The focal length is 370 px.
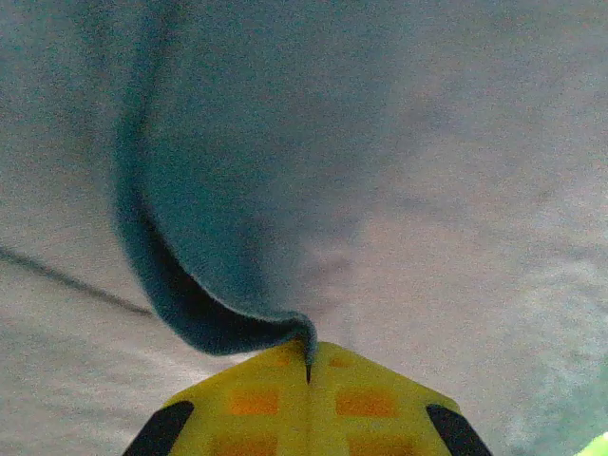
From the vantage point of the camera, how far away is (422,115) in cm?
11.3

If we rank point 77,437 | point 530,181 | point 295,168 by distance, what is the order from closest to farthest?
point 295,168
point 77,437
point 530,181

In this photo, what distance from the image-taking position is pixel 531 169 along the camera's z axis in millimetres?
144

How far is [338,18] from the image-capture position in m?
0.090

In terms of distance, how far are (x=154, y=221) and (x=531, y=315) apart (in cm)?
20.6

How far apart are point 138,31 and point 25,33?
20mm

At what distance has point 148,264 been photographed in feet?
0.319

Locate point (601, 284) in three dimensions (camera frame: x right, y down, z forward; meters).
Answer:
(0.178, 0.034, 0.219)

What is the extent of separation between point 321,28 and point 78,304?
0.098 meters

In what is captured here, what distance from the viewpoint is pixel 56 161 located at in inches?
3.26

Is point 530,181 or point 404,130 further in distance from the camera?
point 530,181

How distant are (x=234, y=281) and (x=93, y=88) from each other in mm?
61

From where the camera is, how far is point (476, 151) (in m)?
0.129

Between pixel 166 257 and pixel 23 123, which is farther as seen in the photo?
pixel 166 257

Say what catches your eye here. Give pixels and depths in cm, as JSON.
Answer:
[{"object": "t-shirt", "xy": [209, 266], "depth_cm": 10.4}]

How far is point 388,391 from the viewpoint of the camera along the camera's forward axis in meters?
0.068

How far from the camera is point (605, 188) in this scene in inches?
6.73

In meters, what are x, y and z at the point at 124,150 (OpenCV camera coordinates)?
(-0.040, -0.017, 0.083)
